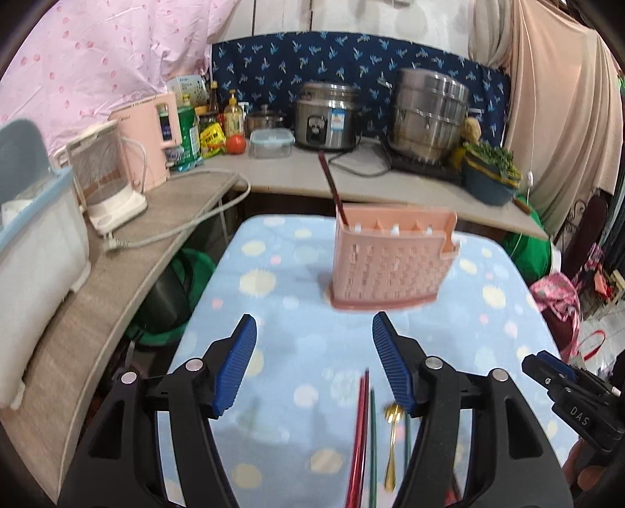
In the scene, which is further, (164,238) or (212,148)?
(212,148)

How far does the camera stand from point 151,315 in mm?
471

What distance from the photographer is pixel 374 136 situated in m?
1.048

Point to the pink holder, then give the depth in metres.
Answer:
(391,262), 0.299 metres

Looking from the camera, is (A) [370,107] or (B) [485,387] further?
(A) [370,107]

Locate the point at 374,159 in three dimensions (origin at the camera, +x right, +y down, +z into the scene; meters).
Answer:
(0.227, -0.349, 0.822)

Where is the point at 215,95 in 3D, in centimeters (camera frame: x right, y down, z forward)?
(-41.9, -67.6, 80.4)

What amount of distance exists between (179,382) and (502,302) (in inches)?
20.53

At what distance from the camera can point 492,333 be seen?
0.310 meters

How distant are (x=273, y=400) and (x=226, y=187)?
46.7 centimetres

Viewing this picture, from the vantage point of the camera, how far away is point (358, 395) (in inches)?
10.11

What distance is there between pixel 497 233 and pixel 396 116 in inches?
22.11

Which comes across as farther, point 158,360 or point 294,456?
point 158,360

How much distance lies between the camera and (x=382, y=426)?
0.223 metres

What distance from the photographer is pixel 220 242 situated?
0.706 metres

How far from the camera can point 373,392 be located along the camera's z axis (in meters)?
0.259

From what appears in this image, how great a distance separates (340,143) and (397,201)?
0.364 m

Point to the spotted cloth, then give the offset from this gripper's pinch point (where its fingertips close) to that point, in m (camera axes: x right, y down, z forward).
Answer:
[274, 313], offset (-0.059, 0.055, 0.220)

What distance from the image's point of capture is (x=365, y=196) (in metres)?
0.583
